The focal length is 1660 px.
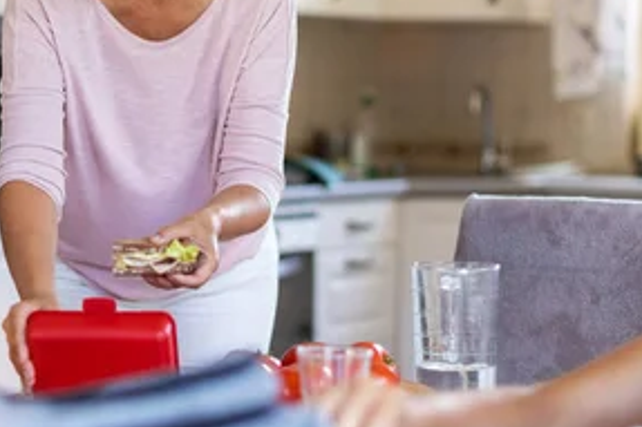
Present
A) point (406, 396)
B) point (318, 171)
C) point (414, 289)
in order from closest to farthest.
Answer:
point (406, 396) < point (414, 289) < point (318, 171)

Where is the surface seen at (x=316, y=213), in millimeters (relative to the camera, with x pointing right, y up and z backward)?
(-12, 0, -4491)

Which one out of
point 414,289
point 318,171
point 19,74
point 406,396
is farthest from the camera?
point 318,171

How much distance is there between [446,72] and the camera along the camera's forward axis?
5.44m

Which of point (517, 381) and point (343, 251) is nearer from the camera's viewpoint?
point (517, 381)

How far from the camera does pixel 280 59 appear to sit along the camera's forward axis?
7.50 feet

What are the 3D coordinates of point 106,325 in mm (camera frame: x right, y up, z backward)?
(-197, -103, -1516)

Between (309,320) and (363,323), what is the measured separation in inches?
10.8

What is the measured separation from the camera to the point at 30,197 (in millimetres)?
2077

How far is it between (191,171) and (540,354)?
21.0 inches

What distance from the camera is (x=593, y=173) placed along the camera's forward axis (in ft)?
16.8

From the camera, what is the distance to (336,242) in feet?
15.0

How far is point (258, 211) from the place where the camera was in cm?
217

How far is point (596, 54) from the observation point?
4.80 metres

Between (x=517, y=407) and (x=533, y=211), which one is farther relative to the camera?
(x=533, y=211)

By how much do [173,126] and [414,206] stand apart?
2.59m

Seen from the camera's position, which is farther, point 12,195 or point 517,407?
point 12,195

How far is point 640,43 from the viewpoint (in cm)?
513

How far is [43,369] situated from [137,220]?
2.40 ft

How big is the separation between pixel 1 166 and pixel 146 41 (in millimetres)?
277

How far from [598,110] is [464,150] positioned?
1.56ft

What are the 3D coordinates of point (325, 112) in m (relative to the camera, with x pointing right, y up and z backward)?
(0.01, 0.33, -5.41)

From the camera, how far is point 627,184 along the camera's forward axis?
15.1 feet
